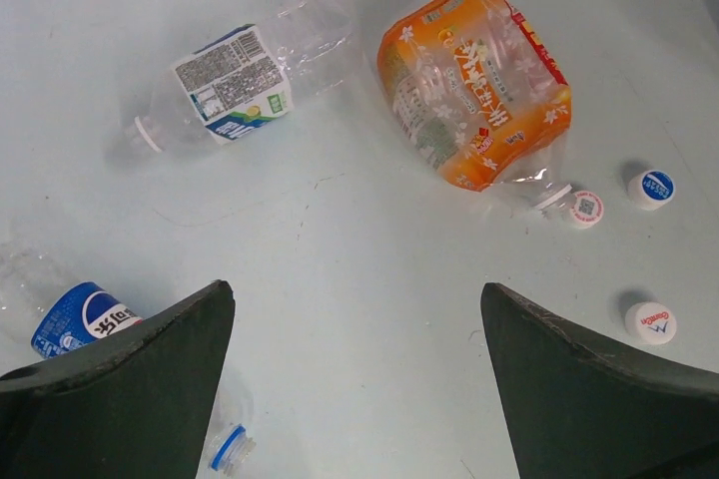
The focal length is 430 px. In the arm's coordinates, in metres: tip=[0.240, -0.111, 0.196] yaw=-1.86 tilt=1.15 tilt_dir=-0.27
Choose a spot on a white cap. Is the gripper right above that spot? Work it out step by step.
White cap: pixel (649, 318)
Spot straight below the gripper: (362, 327)
Gap right in the picture: about 0.212 m
Gap up in the picture: about 0.005 m
Picture right, in the arm's axes = (cos(yaw), sin(yaw)) = (cos(-1.86), sin(-1.86)) = (-0.285, -0.958)
Picture up, in the arm's axes = (-sin(yaw), cos(yaw)) = (0.958, -0.285)
Move = gap right * picture right + gap up * picture up = 0.212 * (-0.285, -0.958) + 0.005 * (0.958, -0.285) = (-0.056, -0.205) m
Target = tip + move = (0.240, -0.111) + (-0.056, -0.205) = (0.184, -0.316) m
Distance to move = sqrt((-0.056)^2 + (-0.205)^2) = 0.213 m
Lined up (within 0.02 m)? 0.213 >= 0.02, so no
